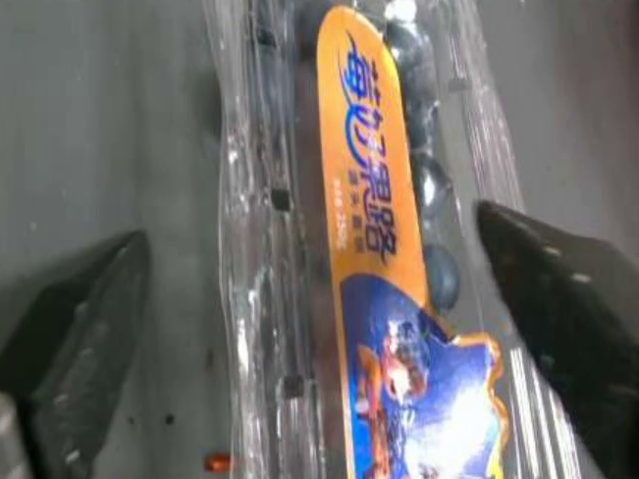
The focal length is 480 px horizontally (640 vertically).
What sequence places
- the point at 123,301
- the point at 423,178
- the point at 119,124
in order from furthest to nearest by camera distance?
the point at 423,178 > the point at 119,124 > the point at 123,301

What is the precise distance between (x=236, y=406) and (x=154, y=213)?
4.7 cm

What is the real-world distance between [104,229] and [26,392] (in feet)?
0.171

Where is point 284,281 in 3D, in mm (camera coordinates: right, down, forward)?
(-11, 9, 147)

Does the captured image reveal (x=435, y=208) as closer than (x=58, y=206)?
No

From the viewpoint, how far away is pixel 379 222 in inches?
5.70

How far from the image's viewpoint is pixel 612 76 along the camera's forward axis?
0.292m

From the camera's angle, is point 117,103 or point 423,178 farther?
point 423,178

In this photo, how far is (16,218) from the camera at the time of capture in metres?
0.112

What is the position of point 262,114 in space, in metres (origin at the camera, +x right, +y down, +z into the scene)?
(-0.019, -0.030, 0.153)

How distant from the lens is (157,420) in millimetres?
123

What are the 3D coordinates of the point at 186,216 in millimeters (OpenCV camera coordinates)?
(-39, -5, 137)

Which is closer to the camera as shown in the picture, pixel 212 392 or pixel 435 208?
pixel 212 392

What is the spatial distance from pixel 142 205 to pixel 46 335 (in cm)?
4.8

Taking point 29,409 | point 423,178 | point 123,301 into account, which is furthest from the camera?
point 423,178

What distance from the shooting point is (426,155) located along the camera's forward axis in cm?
19.4

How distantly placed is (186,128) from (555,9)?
228 mm

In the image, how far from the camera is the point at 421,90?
7.81 inches

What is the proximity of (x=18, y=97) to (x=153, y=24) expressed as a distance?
0.044 m

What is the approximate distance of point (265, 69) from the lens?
155 millimetres

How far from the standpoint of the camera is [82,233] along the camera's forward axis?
0.120 m

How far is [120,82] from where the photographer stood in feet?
0.435

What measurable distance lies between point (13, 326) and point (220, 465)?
0.195 ft
